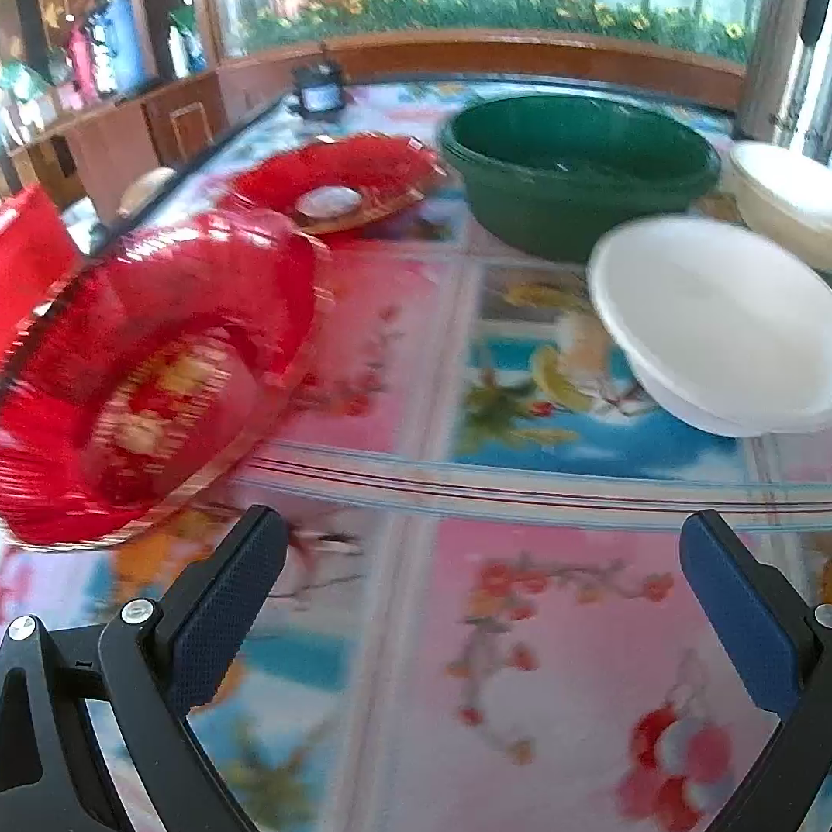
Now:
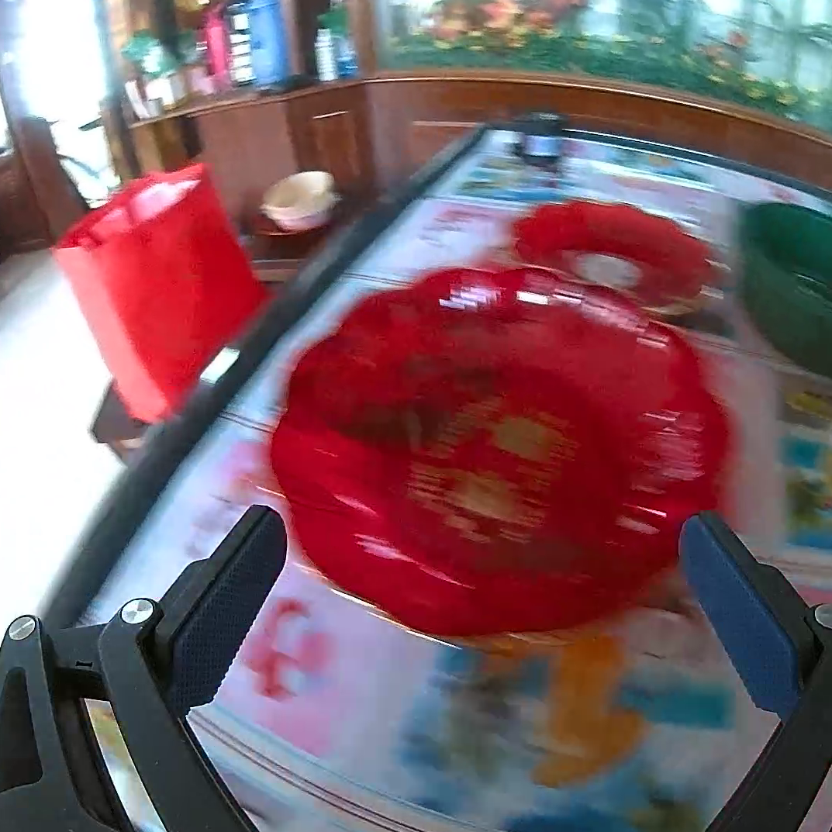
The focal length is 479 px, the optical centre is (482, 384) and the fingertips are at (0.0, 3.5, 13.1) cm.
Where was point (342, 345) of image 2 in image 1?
[46, 325]
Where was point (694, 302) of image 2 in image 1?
[390, 210]
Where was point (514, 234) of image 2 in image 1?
[236, 187]
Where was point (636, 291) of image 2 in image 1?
[348, 215]
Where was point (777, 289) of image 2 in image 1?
[466, 174]
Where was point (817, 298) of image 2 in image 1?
[527, 173]
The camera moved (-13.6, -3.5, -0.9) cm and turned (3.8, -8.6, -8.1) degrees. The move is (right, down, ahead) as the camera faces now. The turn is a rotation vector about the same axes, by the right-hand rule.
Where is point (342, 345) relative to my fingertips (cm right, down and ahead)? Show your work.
Match in image 1: (46, 325)
Lens distortion: too large to triangulate
Depth by eye ≈ 24.1 cm
Right of the camera ≈ -7.3 cm
Down from the camera ≈ -2.0 cm
From the fingertips = (right, down, depth) − fingertips = (-7.3, -2.0, 24.1) − (0.0, 3.5, 13.1) = (-7.3, -5.5, 11.0) cm
Between the fingers? no
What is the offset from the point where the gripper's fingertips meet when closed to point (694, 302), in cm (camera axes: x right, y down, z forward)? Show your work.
Match in image 1: (390, 210)
Lens distortion: too large to triangulate
Depth by eye ≈ 28.2 cm
Right of the camera ≈ 13.6 cm
Down from the camera ≈ -5.3 cm
From the fingertips = (right, down, depth) − fingertips = (13.6, -5.3, 28.2) − (0.0, 3.5, 13.1) = (13.6, -8.8, 15.1) cm
Between the fingers? no
